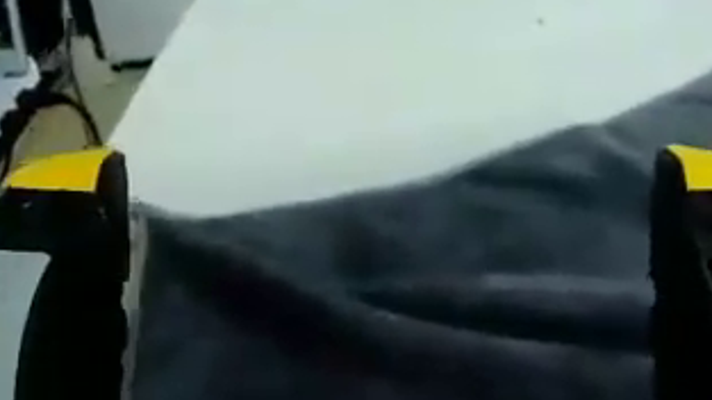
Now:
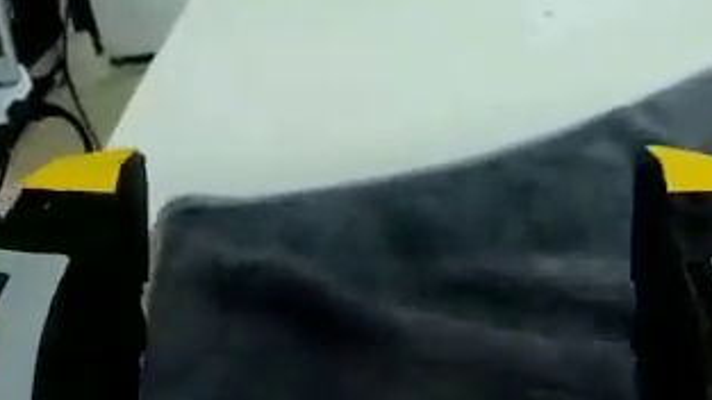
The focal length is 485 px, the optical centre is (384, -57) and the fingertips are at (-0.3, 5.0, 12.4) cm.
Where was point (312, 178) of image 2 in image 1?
[305, 185]
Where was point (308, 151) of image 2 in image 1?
[300, 157]
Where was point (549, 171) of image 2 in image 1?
[530, 180]
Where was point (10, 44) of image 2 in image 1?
[20, 37]
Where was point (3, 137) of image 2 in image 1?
[12, 123]
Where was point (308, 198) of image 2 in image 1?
[298, 206]
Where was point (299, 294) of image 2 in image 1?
[286, 300]
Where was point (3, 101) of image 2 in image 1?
[12, 89]
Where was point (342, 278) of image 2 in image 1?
[331, 283]
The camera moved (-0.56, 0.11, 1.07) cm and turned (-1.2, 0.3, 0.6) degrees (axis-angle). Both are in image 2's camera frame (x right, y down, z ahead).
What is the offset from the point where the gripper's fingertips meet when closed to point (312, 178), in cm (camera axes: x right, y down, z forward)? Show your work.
In image 1: (305, 185)
Lens distortion: too large to triangulate
Estimated depth ≈ 30.8 cm
Right of the camera ≈ -5.0 cm
Down from the camera ≈ 16.4 cm
Offset = (right, down, depth) - fingertips = (-5.0, 16.4, 30.8) - (-0.3, 5.0, 12.4) = (-4.7, 11.4, 18.4) cm
If I closed now, would that point be between the fingertips? no
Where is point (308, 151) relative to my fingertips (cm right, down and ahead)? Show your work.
In image 1: (300, 157)
Lens distortion: too large to triangulate
Estimated depth ≈ 34.3 cm
Right of the camera ≈ -5.8 cm
Down from the camera ≈ 15.9 cm
Offset = (right, down, depth) - fingertips = (-5.8, 15.9, 34.3) - (-0.3, 5.0, 12.4) = (-5.5, 10.9, 21.9) cm
If I closed now, would that point be between the fingertips? no
